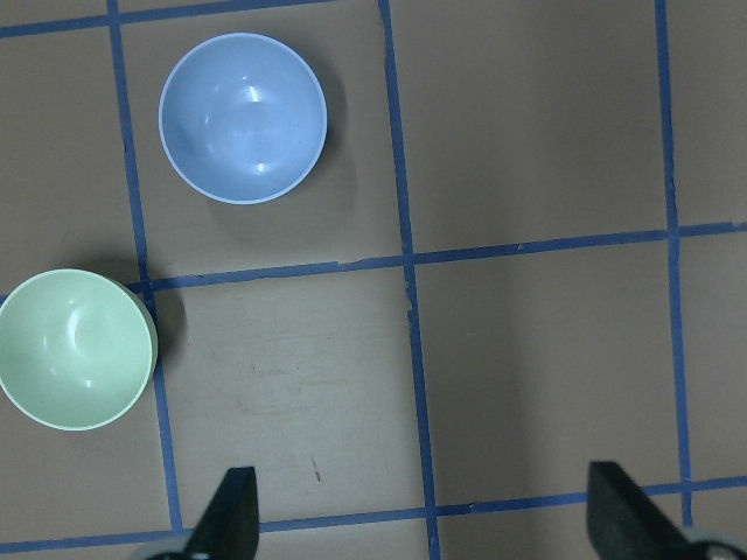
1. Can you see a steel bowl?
no
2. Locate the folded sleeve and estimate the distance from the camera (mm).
There isn't a folded sleeve in this view.
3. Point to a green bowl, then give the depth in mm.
(77, 350), 495 millimetres
